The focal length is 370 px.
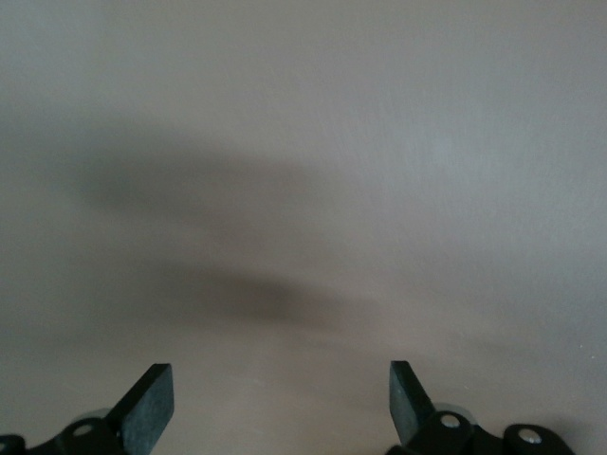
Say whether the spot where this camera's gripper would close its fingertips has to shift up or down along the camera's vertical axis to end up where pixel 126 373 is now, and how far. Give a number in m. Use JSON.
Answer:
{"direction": "down", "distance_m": 0.029}

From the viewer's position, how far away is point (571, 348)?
0.768 ft

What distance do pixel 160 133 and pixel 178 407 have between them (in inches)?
6.83

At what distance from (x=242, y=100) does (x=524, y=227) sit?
18.0 cm

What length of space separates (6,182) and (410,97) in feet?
0.763

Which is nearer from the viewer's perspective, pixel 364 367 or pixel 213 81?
pixel 213 81

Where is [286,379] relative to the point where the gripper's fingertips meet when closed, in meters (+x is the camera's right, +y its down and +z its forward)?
(-0.002, 0.033, 0.072)

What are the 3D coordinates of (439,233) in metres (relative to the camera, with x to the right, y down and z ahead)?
(0.079, 0.001, 0.217)

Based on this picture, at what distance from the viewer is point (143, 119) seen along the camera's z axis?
0.201 m

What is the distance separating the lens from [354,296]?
225 mm

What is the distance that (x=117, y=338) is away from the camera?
0.749 feet

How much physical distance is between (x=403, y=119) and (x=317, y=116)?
0.048 metres

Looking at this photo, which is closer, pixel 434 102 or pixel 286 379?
pixel 434 102

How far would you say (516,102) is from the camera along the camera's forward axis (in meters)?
0.202

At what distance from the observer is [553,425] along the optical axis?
0.246 m

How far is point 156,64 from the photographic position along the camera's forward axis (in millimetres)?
196

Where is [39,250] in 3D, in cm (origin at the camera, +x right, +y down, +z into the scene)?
(-15.8, 1.1, 21.6)

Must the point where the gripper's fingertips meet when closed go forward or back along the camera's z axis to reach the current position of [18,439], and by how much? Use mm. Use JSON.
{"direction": "back", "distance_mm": 65}

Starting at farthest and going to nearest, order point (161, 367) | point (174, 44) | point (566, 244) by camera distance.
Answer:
point (566, 244) > point (174, 44) > point (161, 367)

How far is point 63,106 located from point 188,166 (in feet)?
0.243

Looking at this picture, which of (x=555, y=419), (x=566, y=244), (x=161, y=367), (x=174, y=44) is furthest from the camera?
(x=555, y=419)

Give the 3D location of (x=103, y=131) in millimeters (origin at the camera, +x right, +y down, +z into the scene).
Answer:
(-112, -56, 202)

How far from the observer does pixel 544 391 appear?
0.788 feet

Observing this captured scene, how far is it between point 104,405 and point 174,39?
229 mm

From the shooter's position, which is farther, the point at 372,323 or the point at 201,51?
the point at 372,323

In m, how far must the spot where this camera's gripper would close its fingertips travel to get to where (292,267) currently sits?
0.069

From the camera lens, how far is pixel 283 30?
19.3 cm
